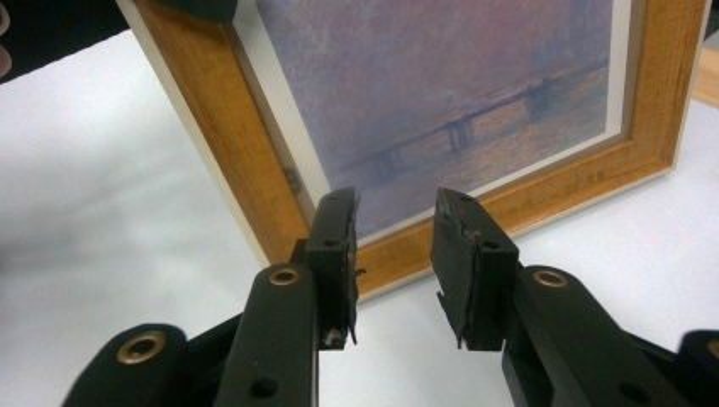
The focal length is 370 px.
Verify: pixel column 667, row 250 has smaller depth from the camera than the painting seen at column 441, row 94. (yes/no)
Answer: no
